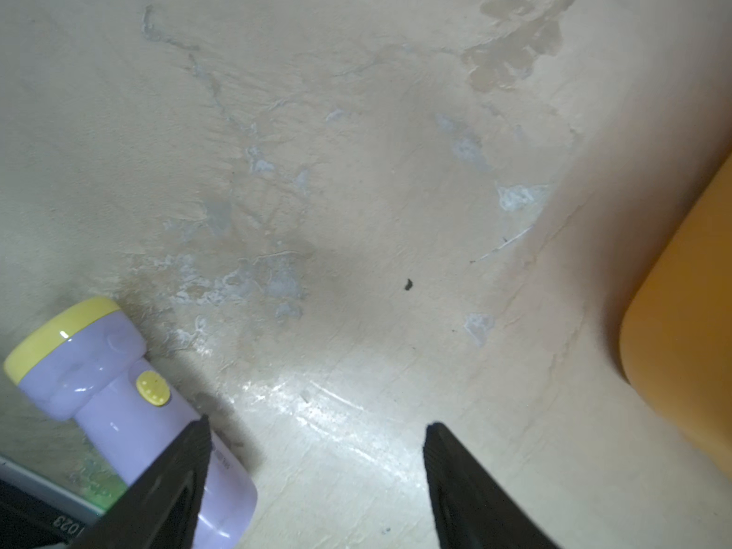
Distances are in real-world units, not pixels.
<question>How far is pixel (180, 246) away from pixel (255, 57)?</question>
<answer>0.102 m</answer>
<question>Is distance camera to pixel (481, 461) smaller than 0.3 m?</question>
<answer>yes</answer>
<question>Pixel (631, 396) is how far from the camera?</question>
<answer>0.205 m</answer>
